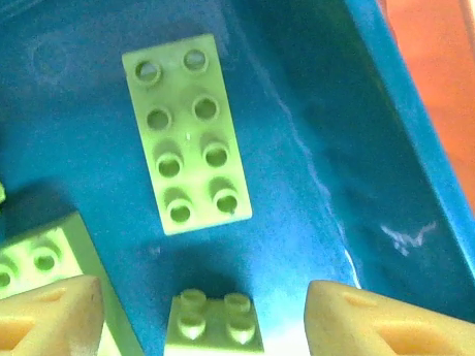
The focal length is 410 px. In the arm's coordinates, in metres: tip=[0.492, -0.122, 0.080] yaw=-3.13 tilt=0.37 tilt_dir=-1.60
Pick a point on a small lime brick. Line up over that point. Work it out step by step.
Small lime brick: pixel (211, 327)
Going straight down, the gripper lands at: (202, 228)
Gap right in the image ≈ 0.003 m
Gap up in the image ≈ -0.027 m
Image right, in the arm's axes = (cos(yaw), sin(yaw)) = (cos(-3.13), sin(-3.13)) = (-1.000, -0.012)
Image up, in the arm's axes = (-sin(yaw), cos(yaw)) = (0.012, -1.000)
Move = gap right · image right + gap up · image up = 0.003 · (-1.000, -0.012) + (-0.027) · (0.012, -1.000) = (-0.003, 0.027) m
Target = tip + move = (0.492, -0.122) + (-0.003, 0.027) = (0.489, -0.095) m
Length of the move = √((-0.003)² + 0.027²) = 0.027 m
Already lined up (within 0.02 m)? 0.027 ≥ 0.02, so no
